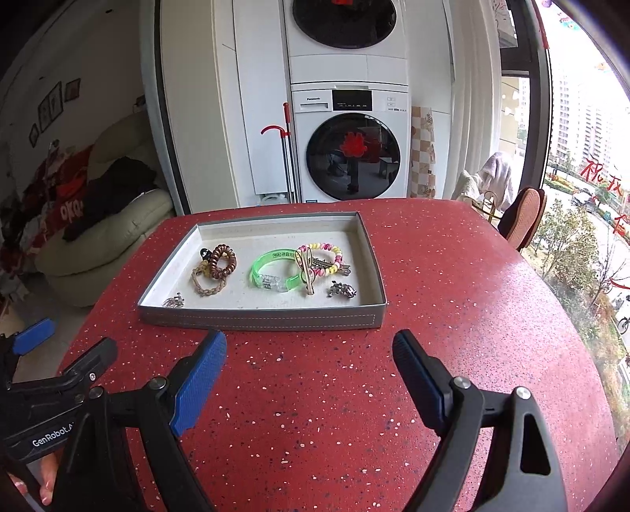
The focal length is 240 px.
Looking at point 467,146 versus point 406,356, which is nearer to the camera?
point 406,356

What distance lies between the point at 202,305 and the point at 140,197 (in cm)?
99.5

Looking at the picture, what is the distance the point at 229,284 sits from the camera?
314mm

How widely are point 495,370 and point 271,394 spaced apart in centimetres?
22.7

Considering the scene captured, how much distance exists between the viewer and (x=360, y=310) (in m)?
0.227

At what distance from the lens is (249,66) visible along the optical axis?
2.891ft

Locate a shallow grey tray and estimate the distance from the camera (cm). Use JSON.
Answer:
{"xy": [260, 317], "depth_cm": 23.7}

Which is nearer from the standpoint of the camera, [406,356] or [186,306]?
[406,356]

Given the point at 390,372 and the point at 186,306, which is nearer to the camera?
the point at 390,372

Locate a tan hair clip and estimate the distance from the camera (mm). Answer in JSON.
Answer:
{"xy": [307, 271], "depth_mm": 289}

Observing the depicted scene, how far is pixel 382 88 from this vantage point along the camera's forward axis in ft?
2.968

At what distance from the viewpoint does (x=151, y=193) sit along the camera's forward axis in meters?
0.959

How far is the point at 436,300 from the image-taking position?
0.267 m

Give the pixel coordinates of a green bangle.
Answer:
(276, 269)

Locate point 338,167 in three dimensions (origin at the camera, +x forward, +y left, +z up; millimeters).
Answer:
(1188, -157, 532)

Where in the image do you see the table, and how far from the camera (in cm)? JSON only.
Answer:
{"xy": [453, 295], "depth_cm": 26.9}

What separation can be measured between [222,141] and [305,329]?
3.052 ft

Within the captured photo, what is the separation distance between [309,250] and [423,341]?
0.187m

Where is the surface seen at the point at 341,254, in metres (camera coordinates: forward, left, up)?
(0.318, -0.044, 0.019)

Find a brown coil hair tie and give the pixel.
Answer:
(223, 262)

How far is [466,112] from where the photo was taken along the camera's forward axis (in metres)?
0.778

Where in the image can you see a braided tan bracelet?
(207, 285)

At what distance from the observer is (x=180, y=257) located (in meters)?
0.353
